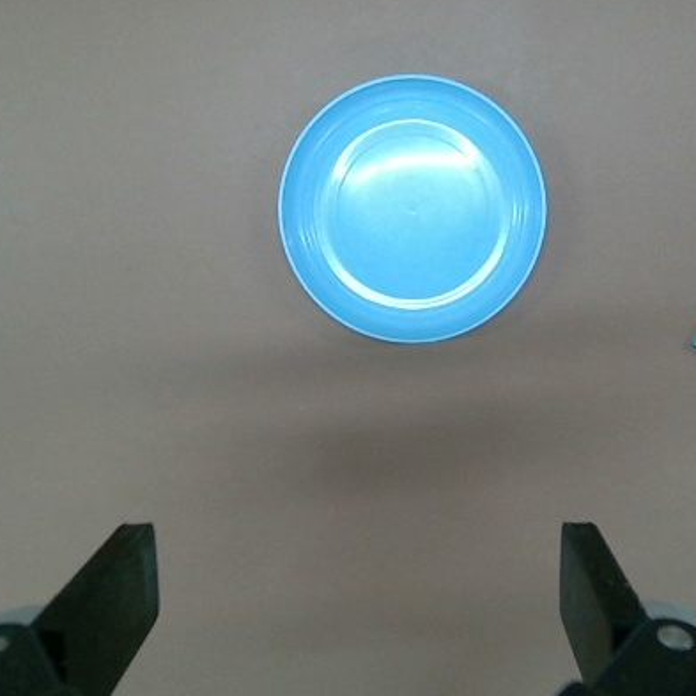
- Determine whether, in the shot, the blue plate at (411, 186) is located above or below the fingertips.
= above
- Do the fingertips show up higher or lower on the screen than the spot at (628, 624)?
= higher
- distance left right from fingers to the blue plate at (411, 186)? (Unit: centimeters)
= 1.6 to the right
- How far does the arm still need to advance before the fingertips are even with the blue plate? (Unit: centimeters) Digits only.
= 36.7
